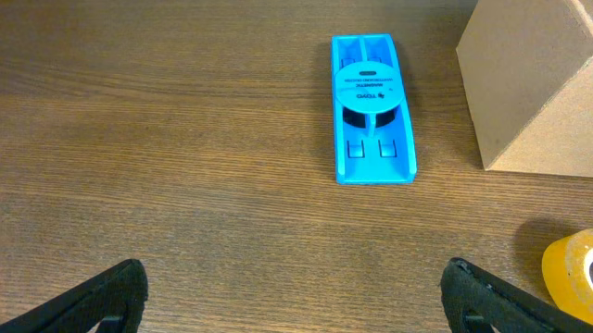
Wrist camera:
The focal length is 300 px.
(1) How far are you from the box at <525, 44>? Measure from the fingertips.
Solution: approx. 18.6 cm
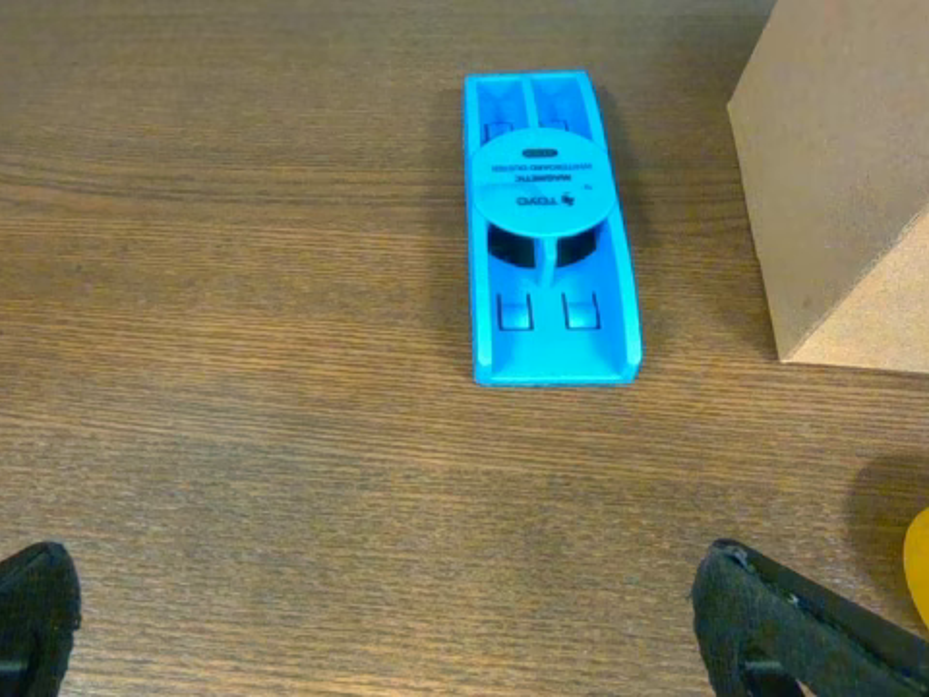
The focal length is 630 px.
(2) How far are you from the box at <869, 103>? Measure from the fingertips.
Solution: approx. 18.4 cm
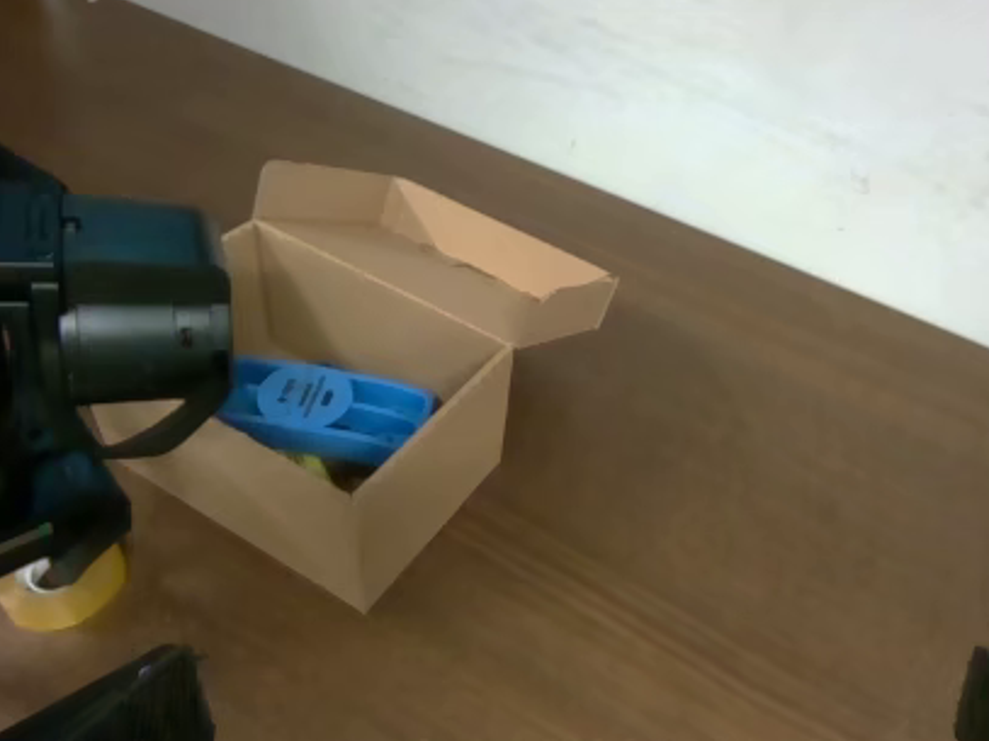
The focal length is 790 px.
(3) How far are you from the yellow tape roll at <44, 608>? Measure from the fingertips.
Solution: approx. 39.8 cm
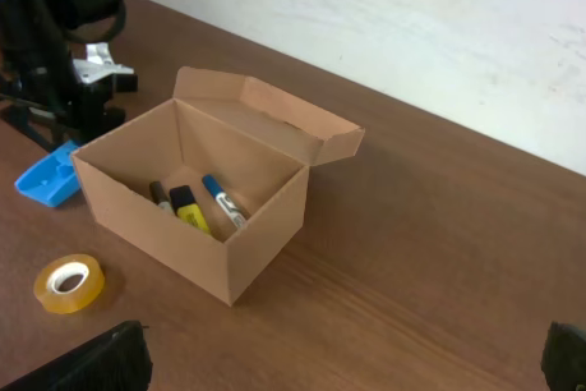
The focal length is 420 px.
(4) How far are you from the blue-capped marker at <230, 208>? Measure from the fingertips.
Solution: approx. 42.2 cm
